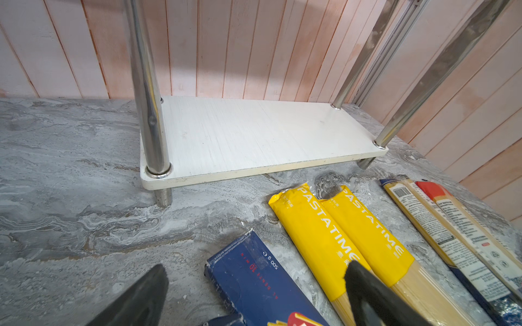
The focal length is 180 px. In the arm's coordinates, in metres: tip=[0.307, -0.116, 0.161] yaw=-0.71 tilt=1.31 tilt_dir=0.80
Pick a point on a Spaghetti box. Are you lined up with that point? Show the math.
Spaghetti box: pixel (258, 290)
Where the gripper would land, going straight down: (232, 315)
Error right in the picture ≈ 0.029 m
Error up in the picture ≈ 0.025 m
Picture right, in the arm's axes = (cos(yaw), sin(yaw)) = (cos(-0.71), sin(-0.71)) = (0.758, -0.652)
Picture up, in the arm's axes = (-sin(yaw), cos(yaw)) = (0.652, 0.758)
Move = error right × picture right + error up × picture up = 0.029 × (0.758, -0.652) + 0.025 × (0.652, 0.758) = (0.038, 0.000) m
Goal = tip + move = (0.307, -0.116) + (0.038, 0.000) = (0.345, -0.116) m
Length of the move = √(0.038² + 0.000²) = 0.038 m
Lined up (within 0.02 m)? 0.038 ≥ 0.02, so no
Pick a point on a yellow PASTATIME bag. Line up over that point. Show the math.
Yellow PASTATIME bag: pixel (388, 258)
Where the gripper would land, going straight down: (232, 315)
Error right in the picture ≈ 0.236 m
Error up in the picture ≈ 0.079 m
Picture right, in the arm's axes = (cos(yaw), sin(yaw)) = (cos(-0.71), sin(-0.71)) = (0.758, -0.652)
Picture up, in the arm's axes = (-sin(yaw), cos(yaw)) = (0.652, 0.758)
Move = error right × picture right + error up × picture up = 0.236 × (0.758, -0.652) + 0.079 × (0.652, 0.758) = (0.230, -0.094) m
Goal = tip + move = (0.307, -0.116) + (0.230, -0.094) = (0.537, -0.210) m
Length of the move = √(0.230² + (-0.094)²) = 0.248 m
Lined up to begin with (within 0.02 m)? 0.248 ≥ 0.02, so no
